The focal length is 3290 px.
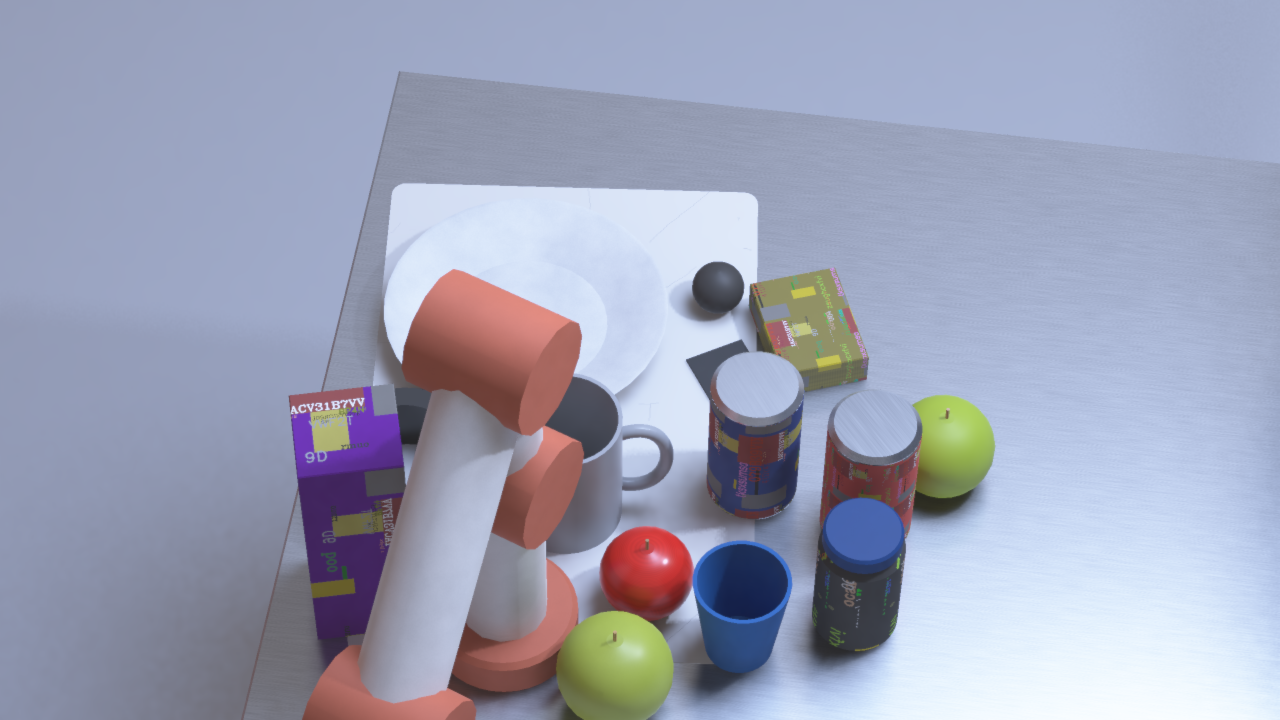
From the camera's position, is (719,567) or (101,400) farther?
(101,400)

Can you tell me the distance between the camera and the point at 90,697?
3054 millimetres

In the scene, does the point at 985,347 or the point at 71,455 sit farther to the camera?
the point at 71,455

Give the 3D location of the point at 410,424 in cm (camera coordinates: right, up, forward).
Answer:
(-16.8, -4.7, 241.0)

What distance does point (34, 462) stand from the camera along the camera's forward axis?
10.559 ft

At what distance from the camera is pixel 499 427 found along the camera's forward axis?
6.745ft

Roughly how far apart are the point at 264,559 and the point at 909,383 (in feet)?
2.95

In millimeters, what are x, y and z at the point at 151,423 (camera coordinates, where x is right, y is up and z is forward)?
(-482, -63, 3249)

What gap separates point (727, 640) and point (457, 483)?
0.30m

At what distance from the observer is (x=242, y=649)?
10.130 feet

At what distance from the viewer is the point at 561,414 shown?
236.9 cm

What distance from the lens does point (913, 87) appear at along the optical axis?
11.587 feet

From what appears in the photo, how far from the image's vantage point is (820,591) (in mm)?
2287

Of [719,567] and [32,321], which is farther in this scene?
[32,321]

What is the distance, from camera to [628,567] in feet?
7.53

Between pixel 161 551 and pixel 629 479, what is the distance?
2.975 feet

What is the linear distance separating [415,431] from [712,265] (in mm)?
262
